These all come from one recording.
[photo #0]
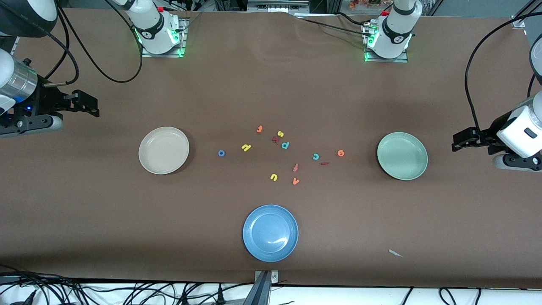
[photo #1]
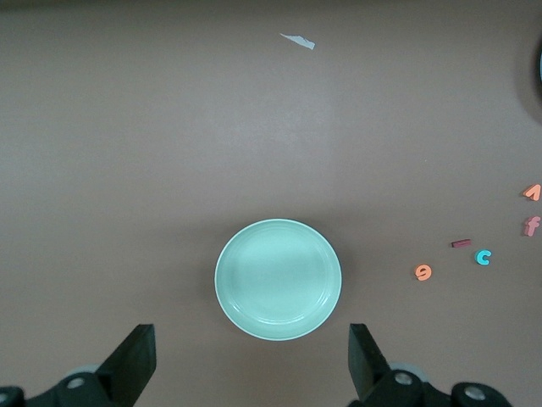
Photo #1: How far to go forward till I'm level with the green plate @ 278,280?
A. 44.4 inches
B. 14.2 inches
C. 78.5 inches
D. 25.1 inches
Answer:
B
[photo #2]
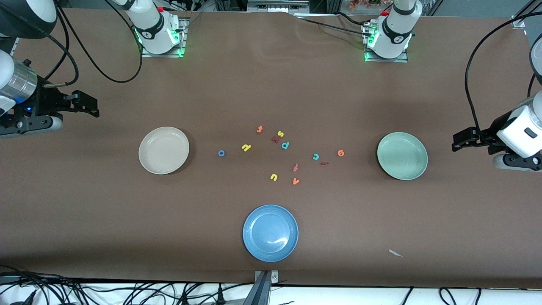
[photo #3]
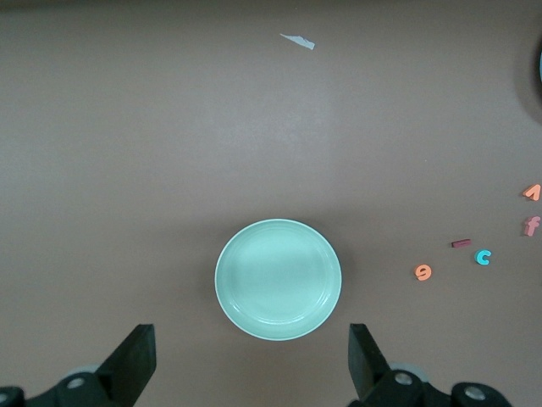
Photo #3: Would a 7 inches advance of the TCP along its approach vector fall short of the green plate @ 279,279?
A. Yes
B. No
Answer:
A
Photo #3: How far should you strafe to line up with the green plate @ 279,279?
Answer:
0.7 inches to the right
